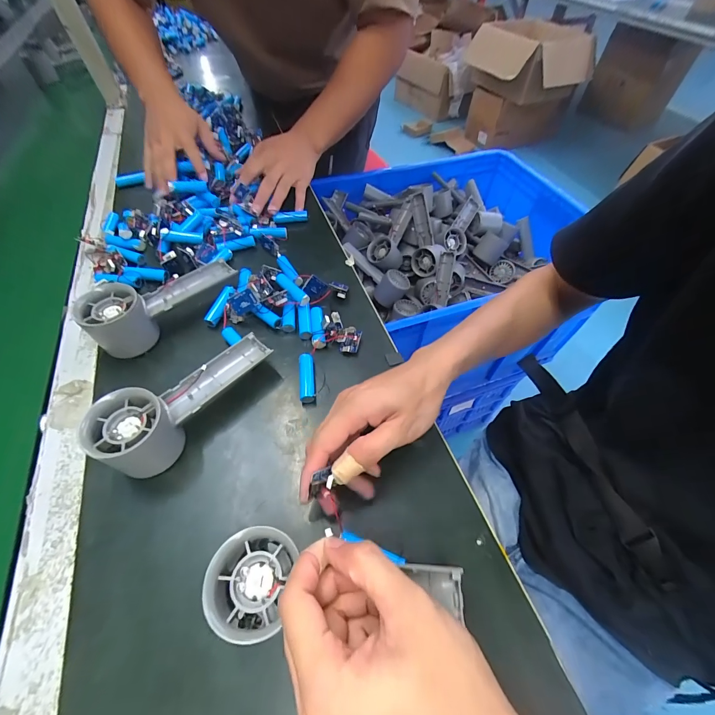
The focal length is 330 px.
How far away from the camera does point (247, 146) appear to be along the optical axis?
0.590m

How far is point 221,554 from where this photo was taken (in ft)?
0.670

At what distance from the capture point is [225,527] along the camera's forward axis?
0.895 feet

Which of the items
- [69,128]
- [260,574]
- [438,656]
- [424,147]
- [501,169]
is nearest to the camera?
[438,656]

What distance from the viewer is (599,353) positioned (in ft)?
2.454

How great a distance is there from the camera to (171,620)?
23.3 cm

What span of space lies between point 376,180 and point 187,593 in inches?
32.03

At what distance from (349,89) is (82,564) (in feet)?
2.713

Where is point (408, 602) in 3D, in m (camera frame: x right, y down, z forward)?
(0.025, 0.118, 0.159)

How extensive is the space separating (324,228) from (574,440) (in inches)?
16.94

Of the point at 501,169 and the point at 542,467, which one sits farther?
the point at 501,169

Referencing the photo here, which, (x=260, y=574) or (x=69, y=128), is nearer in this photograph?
(x=260, y=574)

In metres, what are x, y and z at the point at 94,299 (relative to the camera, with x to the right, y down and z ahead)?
(-0.261, -0.057, 0.330)

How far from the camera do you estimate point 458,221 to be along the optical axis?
71.8 cm

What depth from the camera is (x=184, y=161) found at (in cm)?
49.9

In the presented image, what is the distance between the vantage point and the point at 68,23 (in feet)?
2.076

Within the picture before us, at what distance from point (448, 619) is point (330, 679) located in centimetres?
5.9

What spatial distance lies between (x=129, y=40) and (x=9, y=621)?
728mm

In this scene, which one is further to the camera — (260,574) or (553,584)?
(553,584)

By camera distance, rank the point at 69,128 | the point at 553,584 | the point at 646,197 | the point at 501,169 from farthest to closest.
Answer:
1. the point at 69,128
2. the point at 501,169
3. the point at 553,584
4. the point at 646,197

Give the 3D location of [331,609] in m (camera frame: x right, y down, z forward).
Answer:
(-0.015, 0.143, 0.189)

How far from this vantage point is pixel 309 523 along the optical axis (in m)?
0.273

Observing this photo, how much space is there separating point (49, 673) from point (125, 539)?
0.078 m
